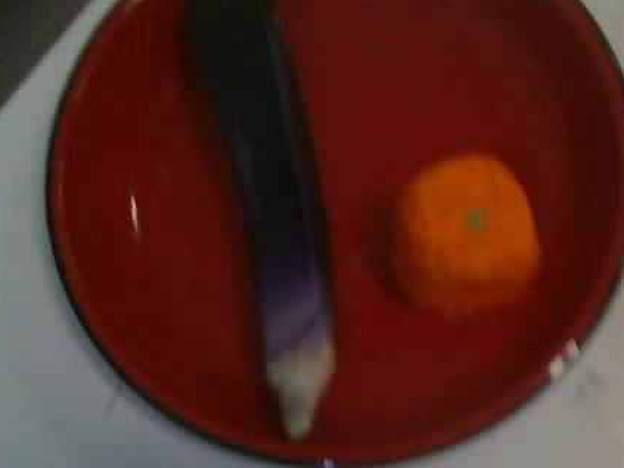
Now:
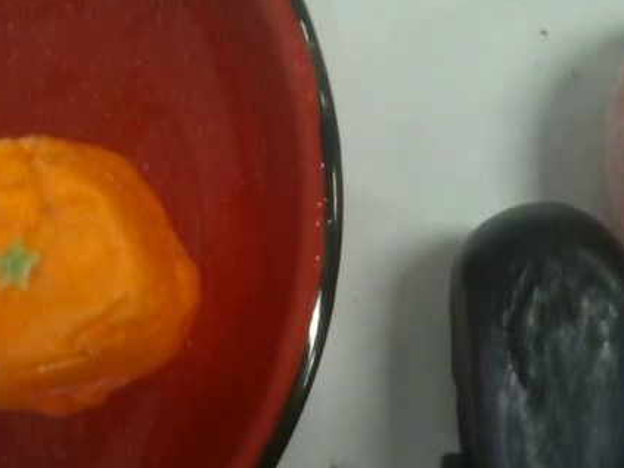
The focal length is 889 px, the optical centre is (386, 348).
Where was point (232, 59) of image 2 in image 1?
[581, 138]
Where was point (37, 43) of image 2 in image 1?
[470, 113]
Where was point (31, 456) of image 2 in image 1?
[426, 334]
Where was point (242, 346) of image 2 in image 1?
[559, 294]
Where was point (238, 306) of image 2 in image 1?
[559, 273]
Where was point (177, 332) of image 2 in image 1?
[530, 278]
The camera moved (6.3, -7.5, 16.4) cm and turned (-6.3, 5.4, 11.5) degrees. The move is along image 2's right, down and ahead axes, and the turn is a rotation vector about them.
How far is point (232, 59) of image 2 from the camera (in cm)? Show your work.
In image 1: (581, 138)
Lens distortion: small
Without the rotation = (581, 138) rotated by (6.3, -5.4, -11.5) degrees = (444, 8)
Disparity in x = 444 − 232 = 212 px
Pixels from centre = 444 − 386 = 58 px
Depth = (focal length × move right − pixels from centre × move ahead) ÷ disparity = (889 × 6.3 − 58 × 16.4) ÷ 212 = (5600.7 − 951.2) ÷ 212 = 4649.5 ÷ 212 = 21.9 cm
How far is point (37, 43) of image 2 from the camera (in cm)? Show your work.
In image 1: (470, 113)
Lens distortion: small
Without the rotation = (470, 113) rotated by (6.3, -5.4, -11.5) degrees = (328, 2)
Disparity in x = 328 − 37 = 291 px
Pixels from centre = 328 − 386 = -58 px
Depth = (focal length × move right − pixels from centre × move ahead) ÷ disparity = (889 × 6.3 − (-58) × 16.4) ÷ 291 = (5600.7 − (-951.2)) ÷ 291 = 6551.9 ÷ 291 = 22.5 cm
